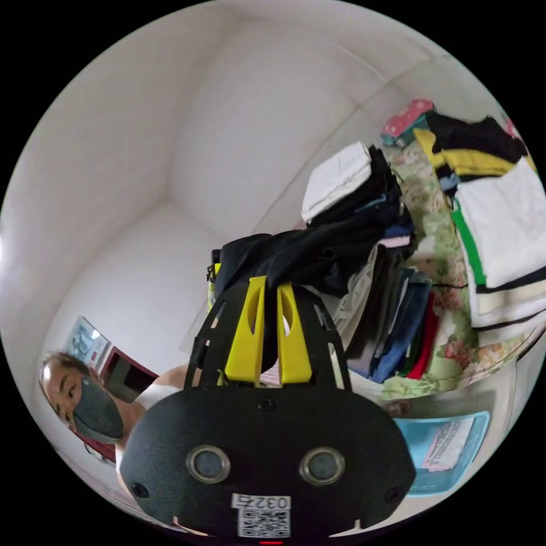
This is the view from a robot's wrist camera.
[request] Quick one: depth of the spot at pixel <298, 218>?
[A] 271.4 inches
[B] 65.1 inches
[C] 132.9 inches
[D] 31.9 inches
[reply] B
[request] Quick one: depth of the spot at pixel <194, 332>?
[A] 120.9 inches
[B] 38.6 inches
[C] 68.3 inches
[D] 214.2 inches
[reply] C
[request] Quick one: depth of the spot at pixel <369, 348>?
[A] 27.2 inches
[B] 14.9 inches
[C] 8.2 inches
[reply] C
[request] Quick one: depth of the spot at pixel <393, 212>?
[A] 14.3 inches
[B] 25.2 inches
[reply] A
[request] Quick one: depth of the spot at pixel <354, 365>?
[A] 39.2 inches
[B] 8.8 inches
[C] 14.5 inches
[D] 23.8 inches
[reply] B
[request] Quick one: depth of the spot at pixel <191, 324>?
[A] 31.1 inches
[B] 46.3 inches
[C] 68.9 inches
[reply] C
